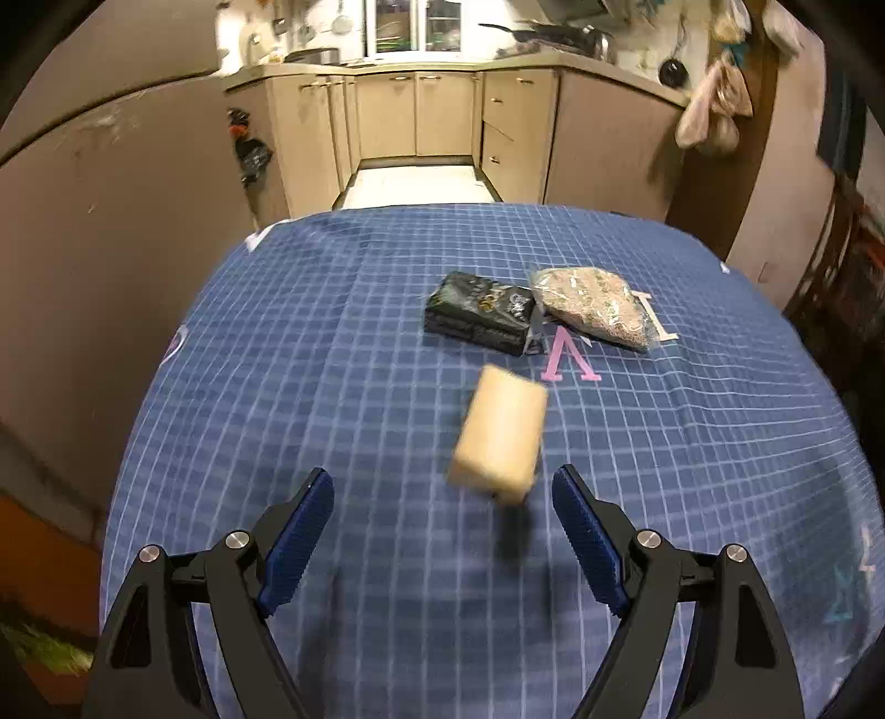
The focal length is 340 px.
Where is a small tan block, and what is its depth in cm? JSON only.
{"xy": [499, 443], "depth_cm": 12.7}
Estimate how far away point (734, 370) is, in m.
0.191
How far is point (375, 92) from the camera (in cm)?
163.7
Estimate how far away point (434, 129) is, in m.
1.881
